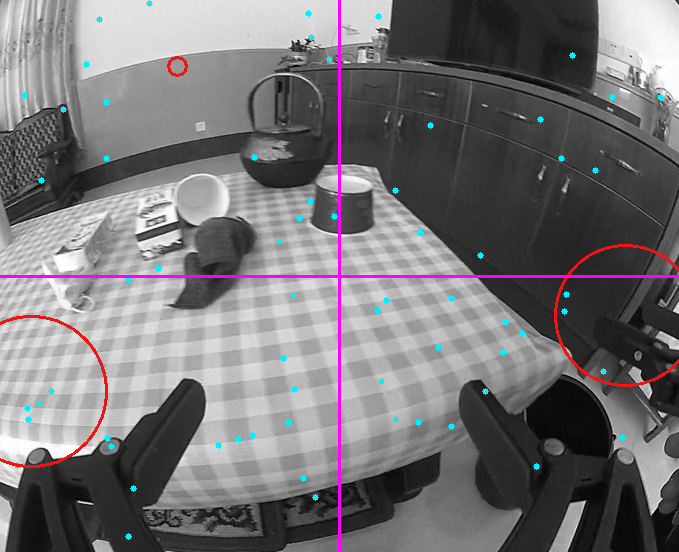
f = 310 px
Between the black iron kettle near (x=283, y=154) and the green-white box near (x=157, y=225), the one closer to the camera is the green-white box.
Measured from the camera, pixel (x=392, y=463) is 0.208 m away.
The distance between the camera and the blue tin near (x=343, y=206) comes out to 0.339 m.
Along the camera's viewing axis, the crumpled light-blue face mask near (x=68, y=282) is 0.216 m out.
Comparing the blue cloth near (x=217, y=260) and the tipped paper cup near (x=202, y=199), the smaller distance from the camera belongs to the blue cloth.
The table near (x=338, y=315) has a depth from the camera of 0.246 m.
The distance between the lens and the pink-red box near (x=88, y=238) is 0.279 m.
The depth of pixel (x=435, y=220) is 1.209 m.
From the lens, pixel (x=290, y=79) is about 1.895 m away.
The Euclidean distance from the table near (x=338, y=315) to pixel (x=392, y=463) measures 0.132 m.
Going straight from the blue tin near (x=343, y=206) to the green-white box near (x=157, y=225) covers 0.212 m.
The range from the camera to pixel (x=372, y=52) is 1.541 m.
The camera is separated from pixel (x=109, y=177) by 1.919 m.
